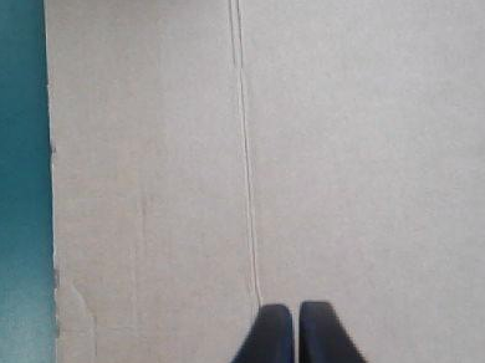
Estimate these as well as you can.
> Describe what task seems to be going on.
The gripper is held over a creased piece of cardboard, perhaps to handle it, but the exact task isn't clear.
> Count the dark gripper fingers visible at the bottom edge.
There are two dark gripper fingers.
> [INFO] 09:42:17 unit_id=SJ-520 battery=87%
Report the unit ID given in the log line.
The unit ID is SJ-520.
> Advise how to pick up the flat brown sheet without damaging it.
Lift it gently by an edge and avoid bending it along the crease.
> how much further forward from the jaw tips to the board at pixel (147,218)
The board at pixel (147,218) lies ahead of the gripper tips, along the gripper axis, by 19.6 cm.
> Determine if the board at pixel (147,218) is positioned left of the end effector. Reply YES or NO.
YES
